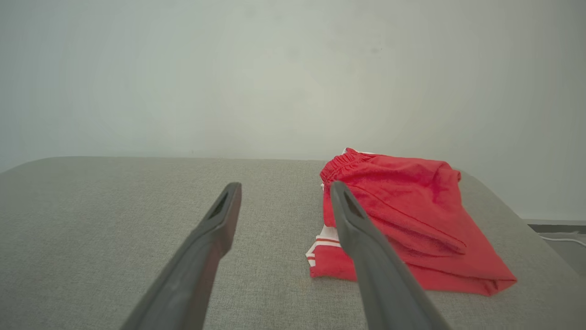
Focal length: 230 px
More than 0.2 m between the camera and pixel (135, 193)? Yes
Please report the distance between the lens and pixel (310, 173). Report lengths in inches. Roughly 15.9 in
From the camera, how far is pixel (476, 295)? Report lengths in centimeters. Roughly 21.1 cm
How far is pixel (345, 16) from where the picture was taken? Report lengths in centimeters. Roughly 45.9 cm
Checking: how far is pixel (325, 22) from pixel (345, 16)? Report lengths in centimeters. Roughly 4.1 cm
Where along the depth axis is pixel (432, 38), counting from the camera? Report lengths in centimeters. Roughly 46.5 cm
